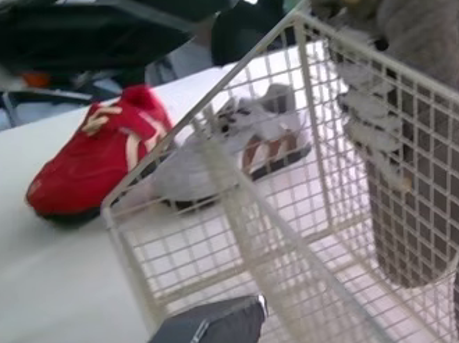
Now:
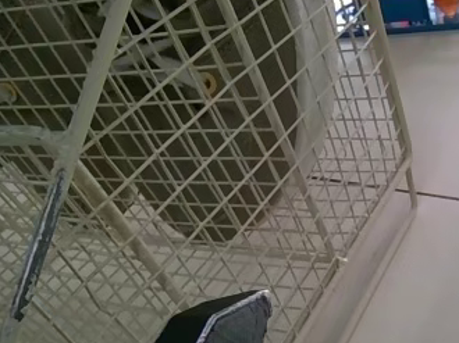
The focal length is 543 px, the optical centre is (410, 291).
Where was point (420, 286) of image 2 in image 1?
out of view
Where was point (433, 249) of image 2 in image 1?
out of view
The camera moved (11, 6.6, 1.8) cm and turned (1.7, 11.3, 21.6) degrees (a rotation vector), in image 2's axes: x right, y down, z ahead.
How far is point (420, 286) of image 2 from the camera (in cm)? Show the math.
In image 1: out of view, so can't triangulate
Estimated depth ≈ 27.3 cm
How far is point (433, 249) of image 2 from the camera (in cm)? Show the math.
In image 1: out of view, so can't triangulate
Estimated depth ≈ 29.0 cm
